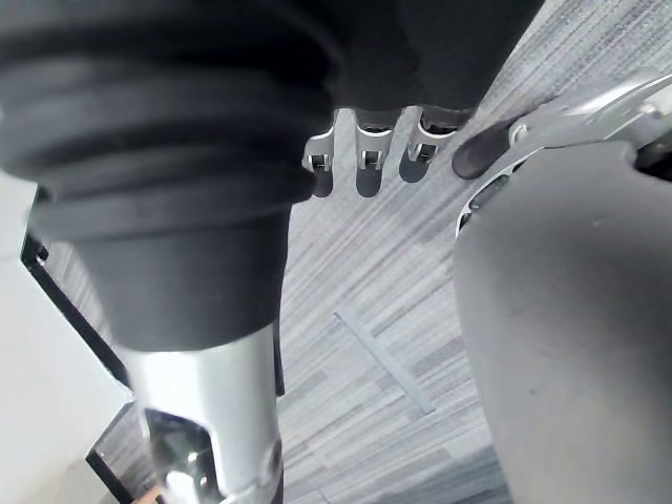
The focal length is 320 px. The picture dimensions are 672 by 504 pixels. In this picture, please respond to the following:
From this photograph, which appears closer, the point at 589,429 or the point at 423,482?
the point at 589,429

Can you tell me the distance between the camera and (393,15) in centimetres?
6.5

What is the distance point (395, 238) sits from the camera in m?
0.62

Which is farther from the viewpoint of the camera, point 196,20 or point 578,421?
point 578,421

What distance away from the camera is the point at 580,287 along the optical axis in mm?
102

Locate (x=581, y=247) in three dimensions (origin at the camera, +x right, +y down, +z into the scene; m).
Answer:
(0.090, -0.006, 0.112)

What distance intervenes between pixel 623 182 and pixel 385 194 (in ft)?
1.60

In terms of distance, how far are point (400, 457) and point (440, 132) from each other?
32.51 inches

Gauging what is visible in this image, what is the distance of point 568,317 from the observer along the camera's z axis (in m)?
0.10

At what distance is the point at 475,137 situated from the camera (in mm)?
504

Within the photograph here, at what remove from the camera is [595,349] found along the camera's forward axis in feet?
0.29

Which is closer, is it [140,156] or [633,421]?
[140,156]

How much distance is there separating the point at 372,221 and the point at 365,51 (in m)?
0.57

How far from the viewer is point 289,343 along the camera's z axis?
2.659 feet

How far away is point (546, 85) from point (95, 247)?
0.60 metres

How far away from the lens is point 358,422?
79.3cm

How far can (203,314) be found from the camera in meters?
0.06

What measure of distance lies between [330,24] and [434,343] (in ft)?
2.19

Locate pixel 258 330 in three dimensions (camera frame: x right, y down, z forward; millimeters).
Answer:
(-14, 14, 66)

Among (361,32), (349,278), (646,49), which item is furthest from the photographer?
(349,278)

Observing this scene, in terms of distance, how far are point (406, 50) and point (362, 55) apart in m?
0.01

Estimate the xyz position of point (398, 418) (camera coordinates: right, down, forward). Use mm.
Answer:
(166, 360, 743)

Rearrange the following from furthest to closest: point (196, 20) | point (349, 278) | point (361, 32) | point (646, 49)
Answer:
point (349, 278) → point (646, 49) → point (361, 32) → point (196, 20)
